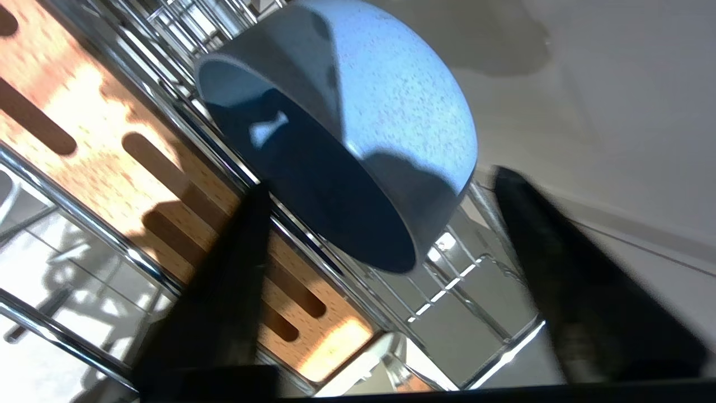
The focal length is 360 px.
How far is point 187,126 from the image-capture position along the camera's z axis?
0.439 feet

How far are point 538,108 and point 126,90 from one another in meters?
0.262

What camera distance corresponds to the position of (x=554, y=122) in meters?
0.266

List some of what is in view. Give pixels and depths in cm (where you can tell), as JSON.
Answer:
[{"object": "light-blue bowl", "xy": [358, 140]}, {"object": "slotted wooden strip", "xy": [111, 162], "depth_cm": 12.9}]

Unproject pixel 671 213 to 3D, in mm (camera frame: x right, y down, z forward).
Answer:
(213, 9, 237)

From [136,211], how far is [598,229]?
1.162 feet

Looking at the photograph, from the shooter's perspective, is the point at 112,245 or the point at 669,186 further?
the point at 669,186

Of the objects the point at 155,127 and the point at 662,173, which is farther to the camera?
the point at 662,173

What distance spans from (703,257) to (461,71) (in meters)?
0.221

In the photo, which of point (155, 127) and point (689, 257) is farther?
point (689, 257)

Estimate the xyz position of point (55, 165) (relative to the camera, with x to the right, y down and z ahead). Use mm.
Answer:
(-103, -12, 125)

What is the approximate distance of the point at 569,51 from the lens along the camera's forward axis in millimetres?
211

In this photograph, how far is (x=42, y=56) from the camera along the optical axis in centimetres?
11.7

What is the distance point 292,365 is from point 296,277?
0.044 metres

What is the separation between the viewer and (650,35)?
169 mm

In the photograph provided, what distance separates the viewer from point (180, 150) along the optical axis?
0.439 ft

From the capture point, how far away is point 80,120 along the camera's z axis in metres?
0.123

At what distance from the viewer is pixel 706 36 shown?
0.499 feet
